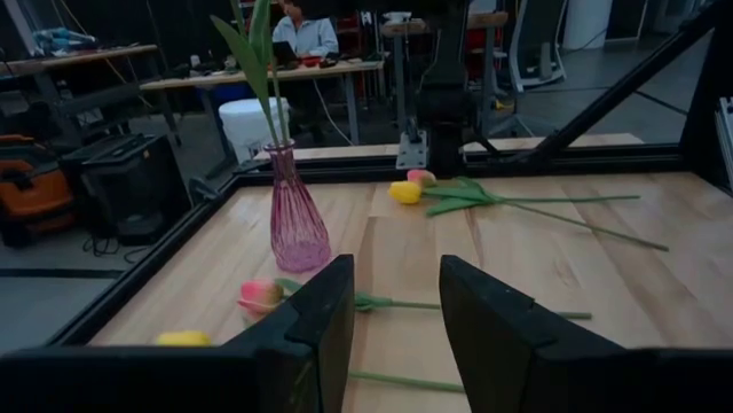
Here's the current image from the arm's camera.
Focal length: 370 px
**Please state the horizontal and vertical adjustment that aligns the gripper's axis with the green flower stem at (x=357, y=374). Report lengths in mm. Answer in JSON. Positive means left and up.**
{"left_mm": 20, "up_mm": -173}

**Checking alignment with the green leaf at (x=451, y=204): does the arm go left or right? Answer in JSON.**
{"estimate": "right"}

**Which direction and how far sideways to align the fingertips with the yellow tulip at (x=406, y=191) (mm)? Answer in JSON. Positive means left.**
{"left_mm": -42}

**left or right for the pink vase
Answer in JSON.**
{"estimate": "left"}

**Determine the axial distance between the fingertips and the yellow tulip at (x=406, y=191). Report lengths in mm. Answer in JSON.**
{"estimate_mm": 418}

